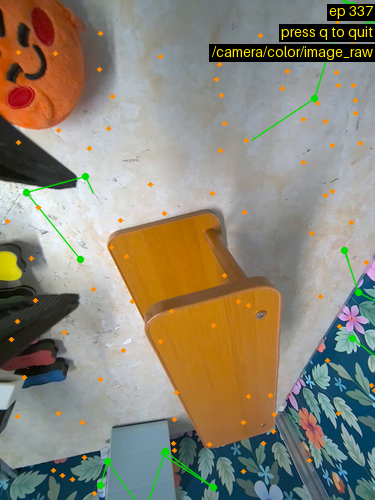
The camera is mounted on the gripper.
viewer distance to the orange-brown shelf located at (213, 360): 0.186 m.
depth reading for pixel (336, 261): 0.369 m.
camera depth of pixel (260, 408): 0.263 m.
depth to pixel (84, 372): 0.402 m.
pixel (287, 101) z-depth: 0.221 m.
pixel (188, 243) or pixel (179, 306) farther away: Pixel (188, 243).
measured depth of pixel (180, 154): 0.229 m.
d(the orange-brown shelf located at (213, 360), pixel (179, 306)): 0.076 m.
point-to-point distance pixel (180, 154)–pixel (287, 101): 0.121 m.
